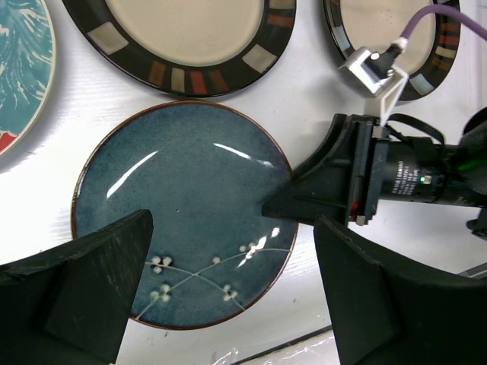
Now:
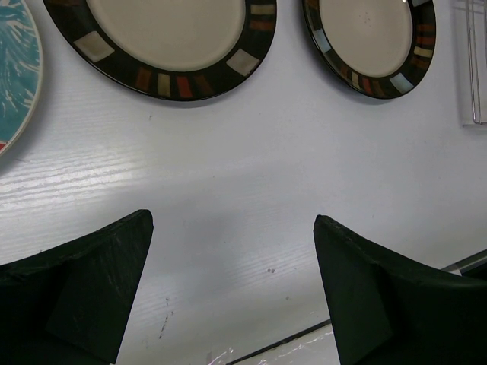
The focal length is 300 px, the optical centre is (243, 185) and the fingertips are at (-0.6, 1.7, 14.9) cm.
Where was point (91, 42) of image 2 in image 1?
[105, 34]
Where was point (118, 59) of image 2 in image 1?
[132, 52]
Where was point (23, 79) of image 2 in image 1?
[35, 70]
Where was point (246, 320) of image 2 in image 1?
[251, 321]
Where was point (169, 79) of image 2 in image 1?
[183, 74]
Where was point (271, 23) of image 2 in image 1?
[290, 18]
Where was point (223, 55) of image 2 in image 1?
[239, 51]
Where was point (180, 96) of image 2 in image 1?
[194, 92]
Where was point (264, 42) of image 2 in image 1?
[282, 38]
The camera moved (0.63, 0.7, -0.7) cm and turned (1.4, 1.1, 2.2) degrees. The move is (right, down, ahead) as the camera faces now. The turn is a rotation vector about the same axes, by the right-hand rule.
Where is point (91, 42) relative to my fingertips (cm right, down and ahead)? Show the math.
Match in image 1: (105, 34)
Lens distortion: small
Corrected for the turn = (105, 34) rotated by (-1.4, -1.1, -2.2) degrees = (94, 47)
Parallax in y = 47 - 42 = 5 px, too small to triangulate
Estimated depth ≈ 25.8 cm
Right of the camera ≈ -13.2 cm
Down from the camera ≈ -12.4 cm
From the fingertips = (right, down, depth) - fingertips = (-13.2, -12.4, 25.8) - (-0.6, 1.7, 14.9) = (-12.6, -14.1, 10.9) cm
Between the fingers? no
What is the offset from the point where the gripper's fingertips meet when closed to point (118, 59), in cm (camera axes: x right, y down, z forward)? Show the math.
Match in image 1: (132, 52)
Lens distortion: small
Corrected for the turn = (132, 52) rotated by (-1.4, -1.1, -2.2) degrees = (122, 64)
Parallax in y = 64 - 59 = 5 px, too small to triangulate
Estimated depth ≈ 26.8 cm
Right of the camera ≈ -11.3 cm
Down from the camera ≈ -11.4 cm
From the fingertips = (right, down, depth) - fingertips = (-11.3, -11.4, 26.8) - (-0.6, 1.7, 14.9) = (-10.7, -13.1, 11.9) cm
Between the fingers? no
